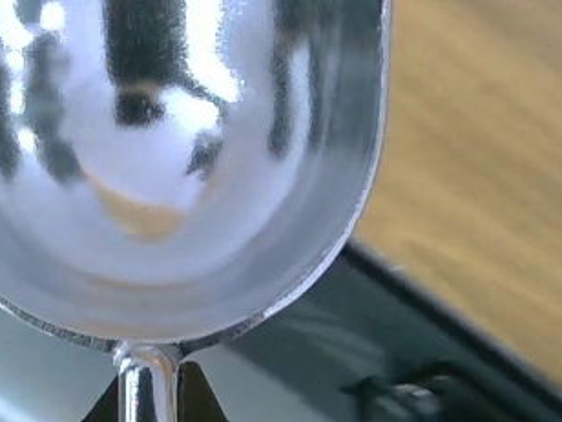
What's the camera's distance to point 331,404? Reply in plain English.
Looks like 41.6 cm.
distance from camera to point 442,282? Reply in plain English.
30.6 cm.
How far is point 535,97 from where the picture was taken? Reply in plain English.
Depth: 22.9 cm.
